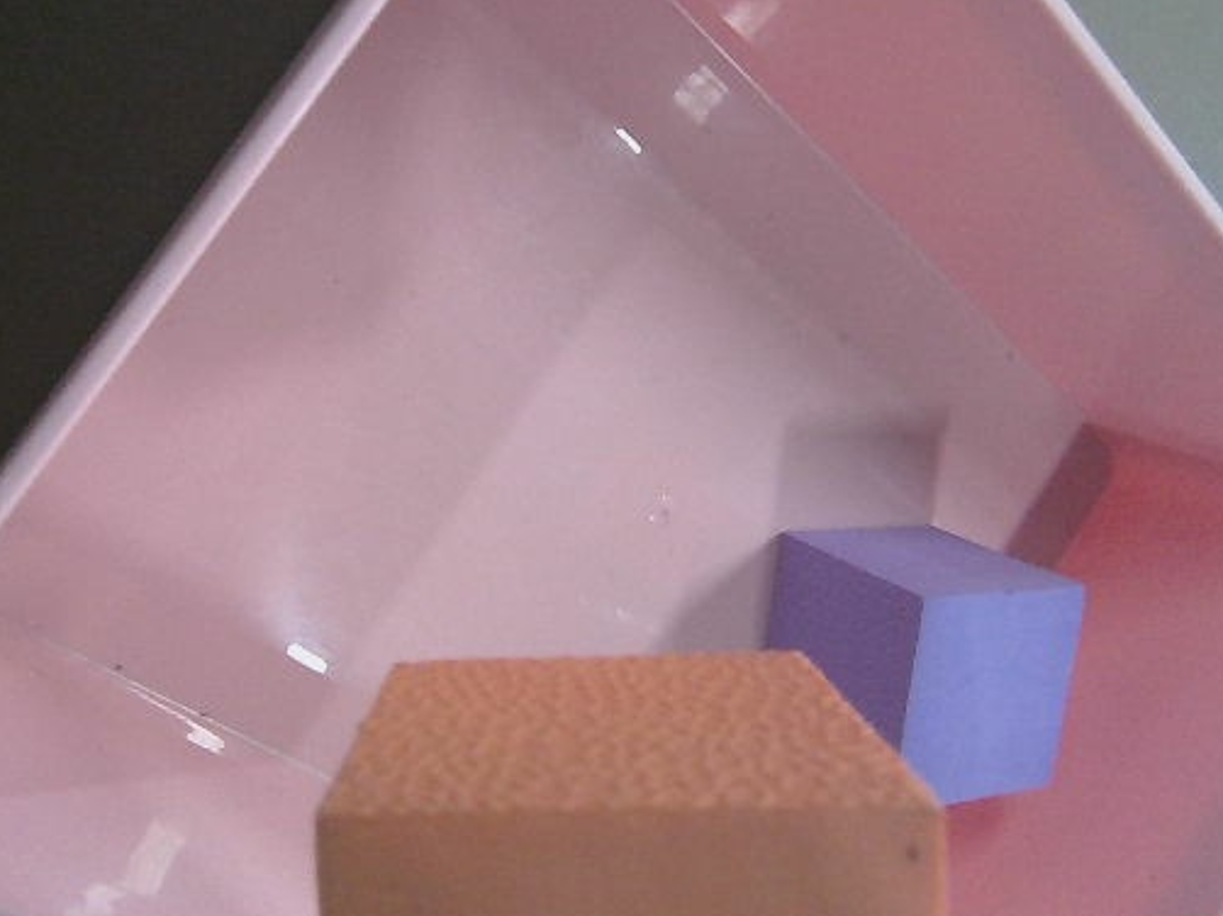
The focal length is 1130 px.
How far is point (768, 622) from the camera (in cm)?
34.9
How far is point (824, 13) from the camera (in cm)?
26.5
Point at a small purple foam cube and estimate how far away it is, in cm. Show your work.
Position in the image: (939, 632)
Edge pixels: (768, 633), (1067, 688)
Size in pixels = √((1067 − 768)² + (688 − 633)²) = 304 px
True size ≈ 8.4 cm
Distance from the camera = focal length × true size / size in pixels = 1130 × 8.4 / 304 = 31.2 cm
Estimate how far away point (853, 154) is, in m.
0.316
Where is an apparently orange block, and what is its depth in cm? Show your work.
Position in the image: (663, 822)
Edge pixels: (320, 820), (941, 820)
Size in pixels = 941 − 320 = 621 px
True size ≈ 4.1 cm
Distance from the camera = focal length × true size / size in pixels = 1130 × 4.1 / 621 = 7.5 cm
